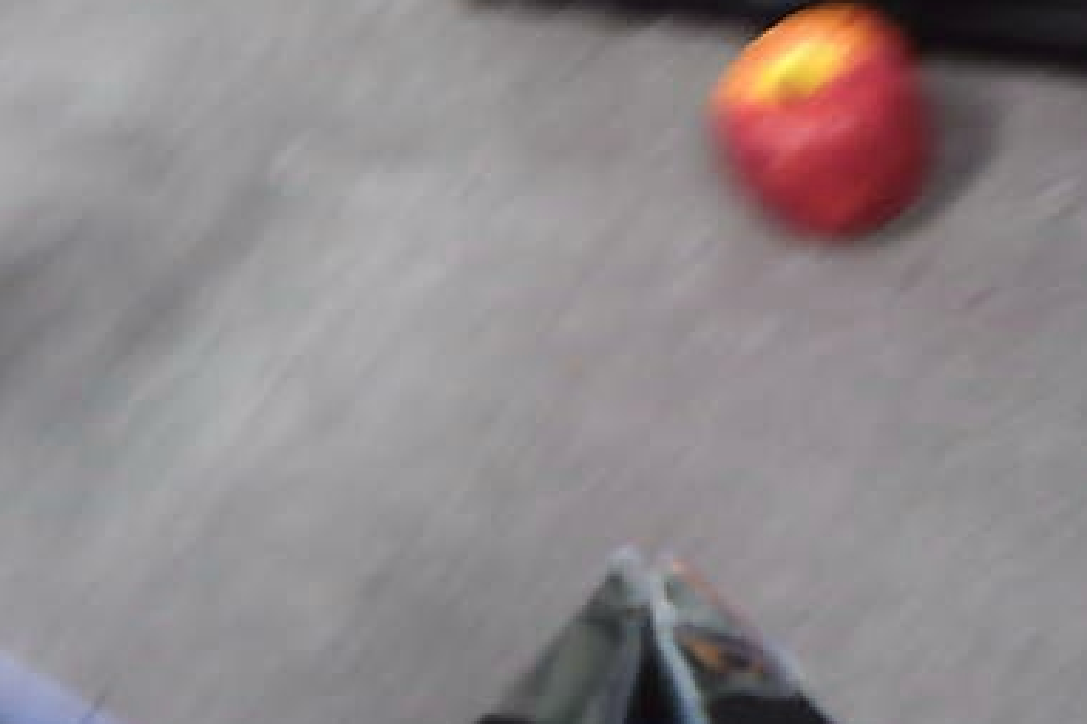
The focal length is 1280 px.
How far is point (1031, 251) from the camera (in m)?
0.43
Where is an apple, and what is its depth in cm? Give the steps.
Pixel: (818, 114)
Edges: (755, 43), (912, 199)
Size in the image = √((912 - 755)² + (199 - 43)²) = 221 px
Actual size ≈ 7.4 cm
Depth = focal length · actual size / size in the image = 1280 · 7.4 / 221 = 42.9 cm
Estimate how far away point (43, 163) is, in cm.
62.8
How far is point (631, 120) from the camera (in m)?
0.52
